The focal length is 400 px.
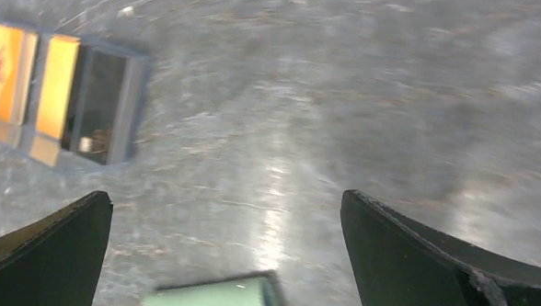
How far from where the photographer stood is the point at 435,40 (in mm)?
233

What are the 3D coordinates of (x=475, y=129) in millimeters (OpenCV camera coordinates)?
(111, -13, 228)

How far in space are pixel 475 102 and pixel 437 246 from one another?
15.9 centimetres

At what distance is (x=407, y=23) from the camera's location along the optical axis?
0.238m

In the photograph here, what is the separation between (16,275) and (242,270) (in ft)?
0.698

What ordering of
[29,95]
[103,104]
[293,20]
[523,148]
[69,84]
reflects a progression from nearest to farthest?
[523,148], [293,20], [103,104], [69,84], [29,95]

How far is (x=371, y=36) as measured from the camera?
0.245 m

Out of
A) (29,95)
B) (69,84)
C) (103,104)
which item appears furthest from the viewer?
(29,95)

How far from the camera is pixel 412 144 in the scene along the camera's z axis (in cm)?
23.9

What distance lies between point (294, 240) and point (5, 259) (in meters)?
0.205

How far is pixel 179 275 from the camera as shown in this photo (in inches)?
11.78

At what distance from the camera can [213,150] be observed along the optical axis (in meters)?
0.285

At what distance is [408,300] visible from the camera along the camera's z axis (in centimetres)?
10.0

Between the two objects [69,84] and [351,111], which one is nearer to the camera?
[351,111]

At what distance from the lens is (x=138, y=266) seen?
31.4 cm

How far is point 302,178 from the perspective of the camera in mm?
263

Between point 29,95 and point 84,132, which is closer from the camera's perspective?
point 84,132

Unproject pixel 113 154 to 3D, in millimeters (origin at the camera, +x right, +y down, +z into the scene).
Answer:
(-122, 1, 297)

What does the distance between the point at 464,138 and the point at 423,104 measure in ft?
0.093

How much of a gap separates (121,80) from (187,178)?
0.286 ft

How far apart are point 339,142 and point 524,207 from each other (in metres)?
0.101

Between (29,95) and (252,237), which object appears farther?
(29,95)

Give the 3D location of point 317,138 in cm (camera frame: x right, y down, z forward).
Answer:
(2.9, -0.9, 25.8)
